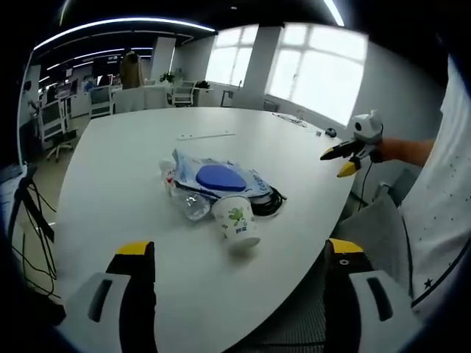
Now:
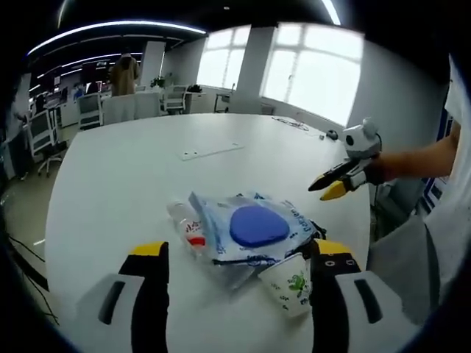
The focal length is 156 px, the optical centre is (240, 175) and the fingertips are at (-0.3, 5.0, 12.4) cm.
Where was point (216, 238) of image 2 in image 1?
[182, 173]
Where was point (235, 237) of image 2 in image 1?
[197, 179]
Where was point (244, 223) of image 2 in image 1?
[208, 173]
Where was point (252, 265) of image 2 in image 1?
[204, 196]
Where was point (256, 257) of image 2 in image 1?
[207, 192]
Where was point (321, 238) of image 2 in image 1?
[279, 201]
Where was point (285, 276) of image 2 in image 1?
[227, 207]
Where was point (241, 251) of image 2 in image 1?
[198, 185]
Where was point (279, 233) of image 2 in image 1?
[235, 185]
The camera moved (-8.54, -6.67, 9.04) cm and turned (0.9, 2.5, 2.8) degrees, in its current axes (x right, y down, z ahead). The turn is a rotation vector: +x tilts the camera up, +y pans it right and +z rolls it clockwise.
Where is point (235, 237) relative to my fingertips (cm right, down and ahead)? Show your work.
Same point in image 1: (197, 179)
Lens distortion: too large to triangulate
Estimated depth ≈ 19.3 cm
Right of the camera ≈ -0.6 cm
Down from the camera ≈ 8.2 cm
From the fingertips = (right, down, depth) − fingertips = (-0.6, 8.2, 19.3) − (-0.3, 5.0, 12.4) = (-0.3, 3.2, 6.9) cm
Between the fingers? no
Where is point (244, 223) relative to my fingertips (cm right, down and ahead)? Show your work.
Same point in image 1: (208, 173)
Lens distortion: small
With the camera's turn undone = (208, 173) rotated by (-0.9, -2.5, -2.8) degrees = (201, 177)
Disparity in y = 177 − 223 = -46 px
Pixels from centre = 177 − 175 = 2 px
Depth = (focal length × move down − pixels from centre × move ahead) ÷ disparity = (156 × (-6.67) − 2 × 9.04) ÷ (-46) = (-1040.52 − 18.08) ÷ (-46) = -1058.6 ÷ (-46) = 23.0 cm
Right of the camera ≈ 0.7 cm
Down from the camera ≈ 7.3 cm
From the fingertips = (right, down, depth) − fingertips = (0.7, 7.3, 23.0) − (-0.3, 5.0, 12.4) = (1.0, 2.3, 10.6) cm
Between the fingers? no
